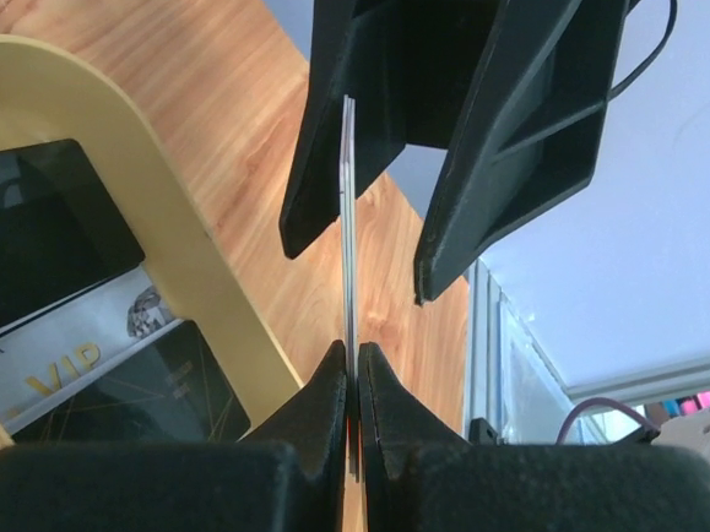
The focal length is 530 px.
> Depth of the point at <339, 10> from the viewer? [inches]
Judging by eye, the point at <339, 10> is 5.6 inches from the camera.
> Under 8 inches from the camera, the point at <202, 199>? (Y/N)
N.
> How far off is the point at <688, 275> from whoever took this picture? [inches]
The point at <688, 275> has a depth from the camera of 22.1 inches.
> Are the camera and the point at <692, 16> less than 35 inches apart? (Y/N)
Y.
